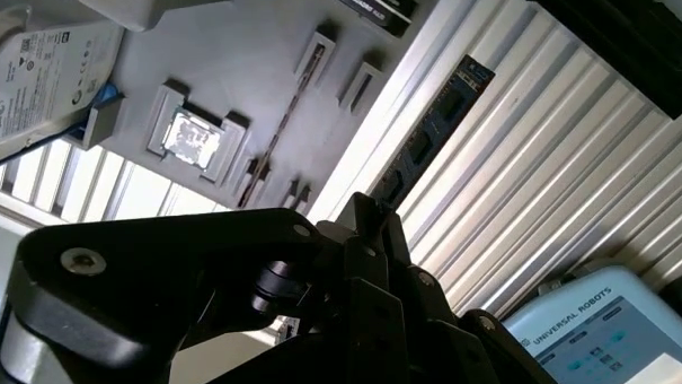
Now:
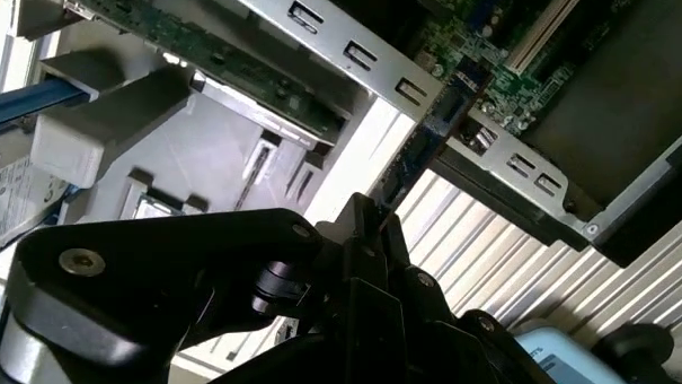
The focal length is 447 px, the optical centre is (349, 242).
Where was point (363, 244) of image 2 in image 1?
on the gripper
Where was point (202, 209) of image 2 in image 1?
[243, 126]
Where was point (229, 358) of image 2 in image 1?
hidden
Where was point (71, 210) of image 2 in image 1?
[101, 119]
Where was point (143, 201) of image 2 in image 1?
[179, 115]
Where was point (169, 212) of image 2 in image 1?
[206, 131]
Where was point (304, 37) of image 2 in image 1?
out of view
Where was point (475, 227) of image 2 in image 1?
[543, 148]
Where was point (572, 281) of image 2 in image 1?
[643, 215]
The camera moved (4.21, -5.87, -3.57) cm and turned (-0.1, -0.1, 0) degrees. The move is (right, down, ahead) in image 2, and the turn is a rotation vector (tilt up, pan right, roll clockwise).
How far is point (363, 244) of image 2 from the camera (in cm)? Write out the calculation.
In image 1: it moves with the camera, so can't triangulate
Depth by eye ~ 12.2 cm
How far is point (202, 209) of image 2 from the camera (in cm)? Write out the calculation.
In image 1: (243, 126)
Lens distortion: small
Without the rotation = (243, 126) rotated by (0.1, 0.1, 0) degrees = (244, 125)
Shift in y = 125 - 209 = -84 px
Pixels from centre = 125 - 242 = -117 px
Depth = (focal length * move down - pixels from centre * move ahead) / shift = (447 * (-5.87) - (-117) * (-3.57)) / (-84) = (-2623.89 - 417.69) / (-84) = -3041.58 / (-84) = 36.2 cm
